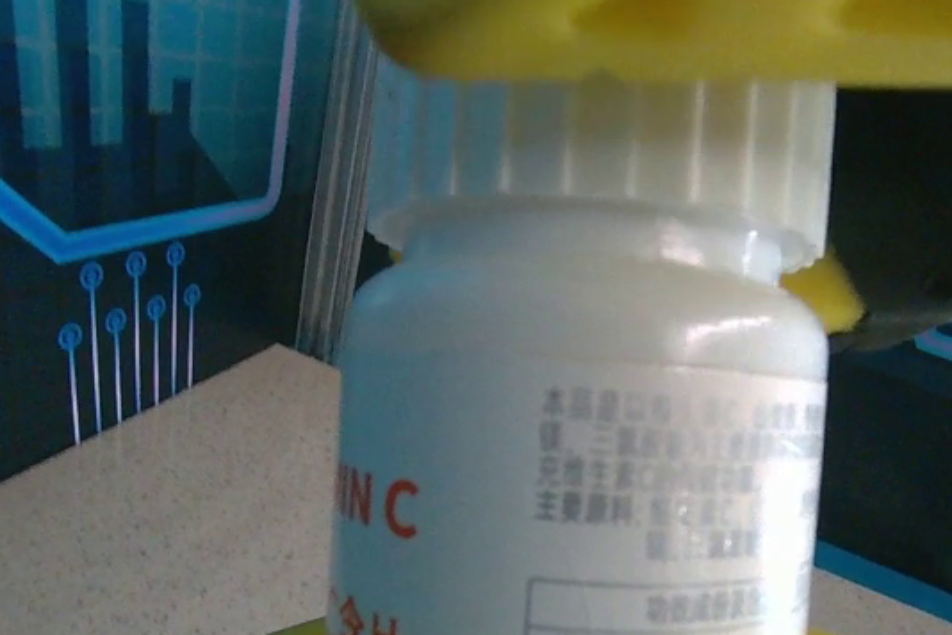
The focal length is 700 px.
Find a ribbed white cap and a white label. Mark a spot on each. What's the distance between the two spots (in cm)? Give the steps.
Ribbed white cap: pixel (592, 145), depth ≈ 5.2 cm
White label: pixel (576, 539), depth ≈ 5.0 cm
Gap across the image ≈ 2.9 cm
Depth gap = 5.2 - 5.0 = 0.2 cm
Distance = √(gap across the image² + depth gap²) = √(2.9² + 0.2²) = 2.9 cm
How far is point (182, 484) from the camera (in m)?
0.49
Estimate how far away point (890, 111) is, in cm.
9.8
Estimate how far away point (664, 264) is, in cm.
5.3
